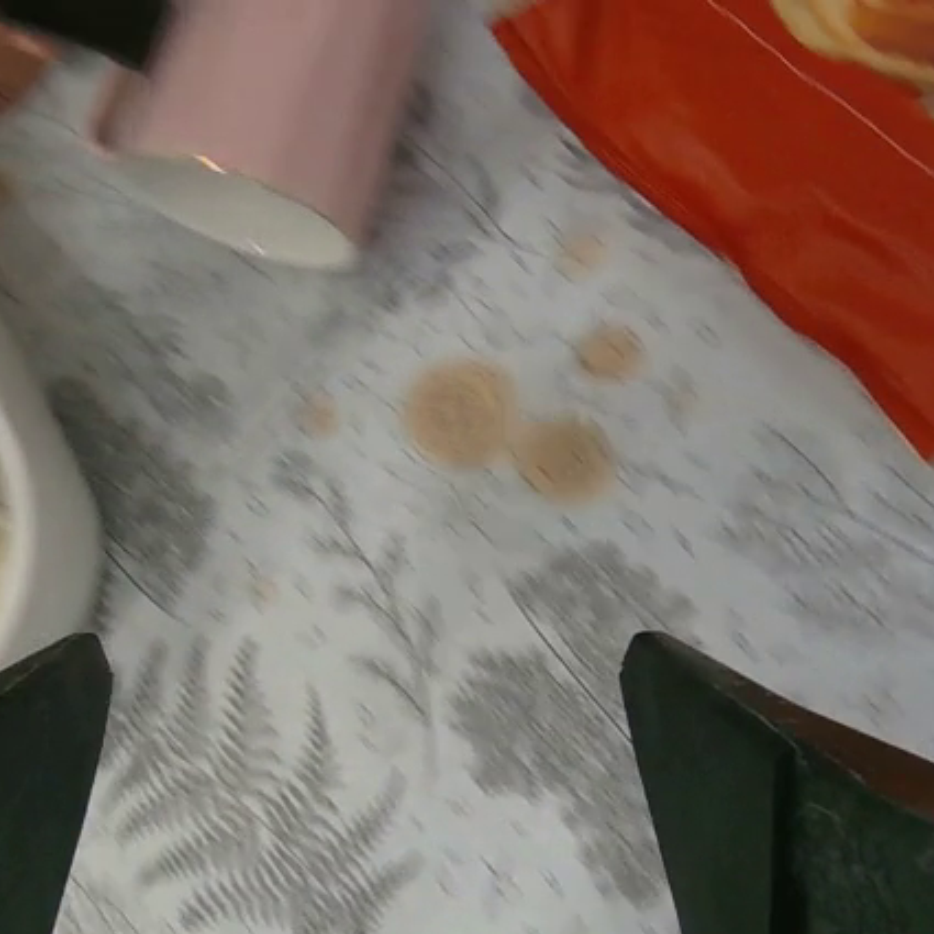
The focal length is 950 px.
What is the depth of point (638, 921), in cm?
29.4
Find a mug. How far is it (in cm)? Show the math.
Position in the image: (240, 132)
Endpoints: (140, 72), (392, 142)
Span in the image = sqrt((392 - 140)**2 + (142 - 72)**2) = 262 px
True span ~ 8.2 cm
Distance = focal length * true span / span in the image = 950 * 8.2 / 262 = 29.7 cm
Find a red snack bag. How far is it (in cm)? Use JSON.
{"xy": [932, 159], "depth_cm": 27.7}
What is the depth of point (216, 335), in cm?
36.8
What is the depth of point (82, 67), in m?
0.407
